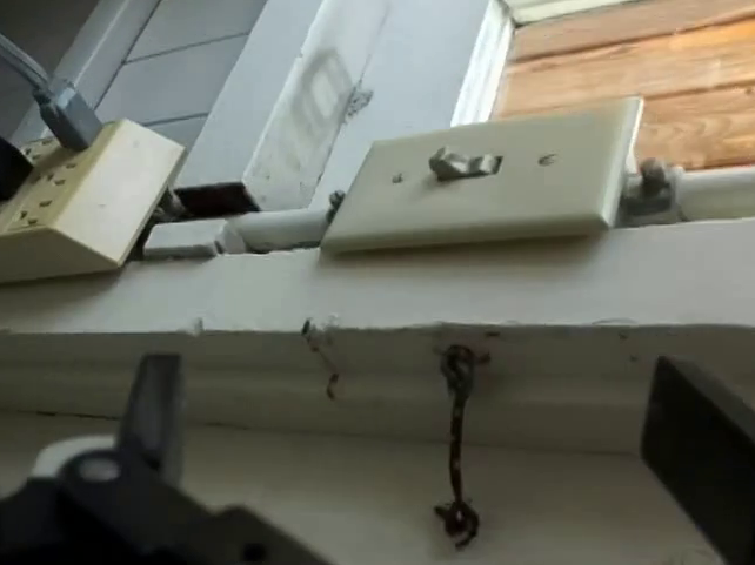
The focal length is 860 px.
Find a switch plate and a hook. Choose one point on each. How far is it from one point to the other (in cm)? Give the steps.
Switch plate: at (483, 177), depth ≈ 31.9 cm
Hook: at (456, 443), depth ≈ 30.4 cm
Gap across the image ≈ 9.7 cm
Depth gap = 31.9 − 30.4 = 1.5 cm
Straight-line distance = √(gap across the image² + depth gap²) = √(9.7² + 1.5²) = 9.8 cm
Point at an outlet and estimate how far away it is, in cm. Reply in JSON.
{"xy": [67, 207], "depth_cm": 40.4}
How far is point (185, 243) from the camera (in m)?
0.39
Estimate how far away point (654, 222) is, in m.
0.29
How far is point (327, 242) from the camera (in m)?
0.35
